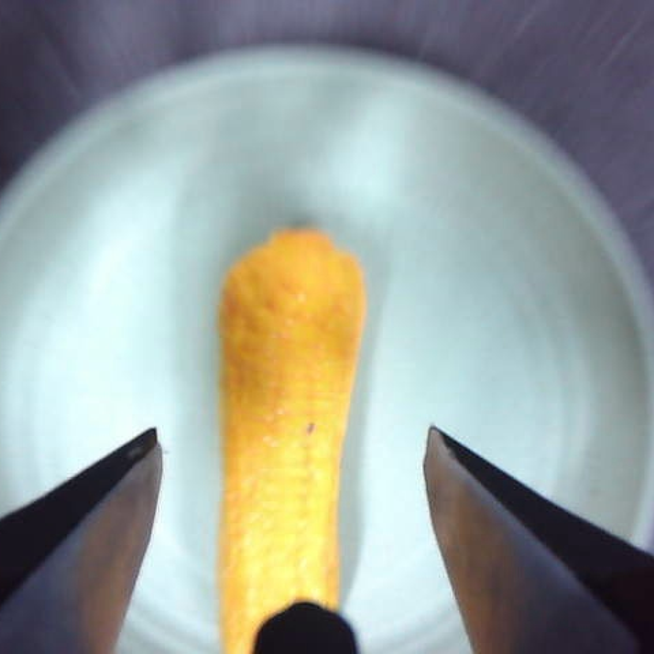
How much should the end effector move right or left, up or down, and forward or back to get to the orange-yellow corn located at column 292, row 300?
Answer: left by 1 millimeter, up by 24 millimeters, forward by 27 millimeters
gripper pushed 40 millimeters where it points... still short of the plate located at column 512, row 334?
Answer: yes
What would it take, sideways and vertically, for the arm to point at the plate?
Answer: right by 67 millimeters, up by 1 millimeter
